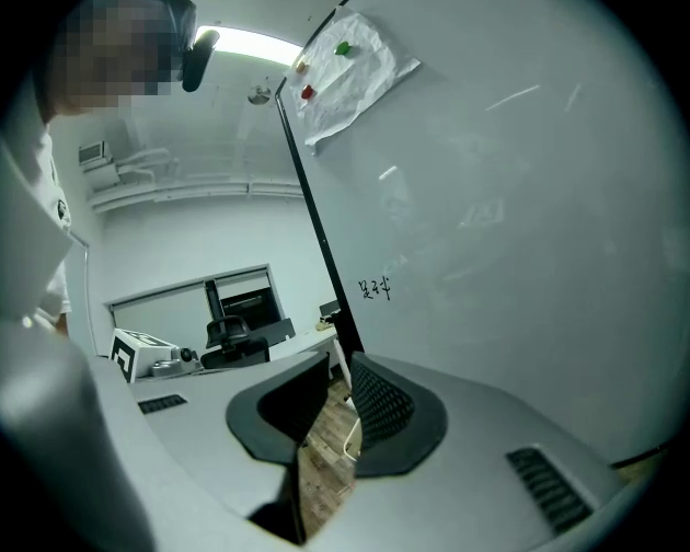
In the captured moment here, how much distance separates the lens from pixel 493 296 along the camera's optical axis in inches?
4.62

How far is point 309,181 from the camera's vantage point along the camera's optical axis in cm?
25.5

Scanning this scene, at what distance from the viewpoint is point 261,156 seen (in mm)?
2154

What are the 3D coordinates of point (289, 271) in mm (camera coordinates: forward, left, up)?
(2354, 810, 70)

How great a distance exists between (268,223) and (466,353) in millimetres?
2661

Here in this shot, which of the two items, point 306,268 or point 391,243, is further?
point 306,268

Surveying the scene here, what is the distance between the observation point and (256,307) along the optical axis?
210.4cm

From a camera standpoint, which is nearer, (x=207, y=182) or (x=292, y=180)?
(x=207, y=182)

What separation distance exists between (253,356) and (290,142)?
4.267ft

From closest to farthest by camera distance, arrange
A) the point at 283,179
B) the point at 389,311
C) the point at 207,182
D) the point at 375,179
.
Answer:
the point at 375,179
the point at 389,311
the point at 207,182
the point at 283,179

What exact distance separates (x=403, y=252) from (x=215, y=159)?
3.07m

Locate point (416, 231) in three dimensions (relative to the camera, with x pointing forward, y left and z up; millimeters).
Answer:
(157, -73, 45)

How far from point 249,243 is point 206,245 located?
0.57 meters

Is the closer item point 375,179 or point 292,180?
point 375,179

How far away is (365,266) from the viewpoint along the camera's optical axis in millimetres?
215

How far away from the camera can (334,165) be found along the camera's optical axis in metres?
0.21

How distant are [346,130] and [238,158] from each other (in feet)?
9.64

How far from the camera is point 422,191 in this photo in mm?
142

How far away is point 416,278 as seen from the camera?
0.554ft

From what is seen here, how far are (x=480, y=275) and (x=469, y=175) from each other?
0.286 feet

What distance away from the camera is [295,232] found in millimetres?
2546

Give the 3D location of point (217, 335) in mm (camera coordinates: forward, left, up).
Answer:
(938, 873, -415)

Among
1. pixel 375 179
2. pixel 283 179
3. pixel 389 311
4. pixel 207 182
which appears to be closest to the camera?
pixel 375 179
